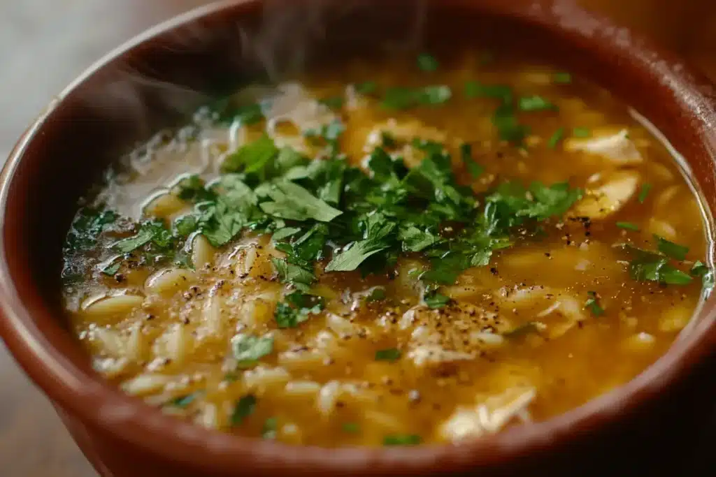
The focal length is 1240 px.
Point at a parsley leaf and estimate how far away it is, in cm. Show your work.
Location: (296, 203)
Endpoints: (262, 191), (339, 214)
Size in the image = √((339 - 262)² + (214 - 191)²) = 80 px
Real size ≈ 1.6 cm
Depth = focal length · real size / size in the image = 1240 · 1.6 / 80 = 24.8 cm
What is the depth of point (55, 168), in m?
0.24
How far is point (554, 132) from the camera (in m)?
0.27
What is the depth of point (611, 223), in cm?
24.5
